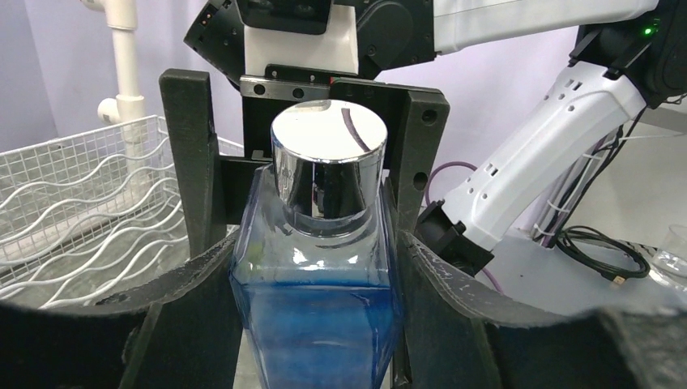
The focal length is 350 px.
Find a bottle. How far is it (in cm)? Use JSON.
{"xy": [313, 277], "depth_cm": 10.0}
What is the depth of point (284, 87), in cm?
17.8
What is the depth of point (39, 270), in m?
0.401
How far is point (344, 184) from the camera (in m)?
0.097
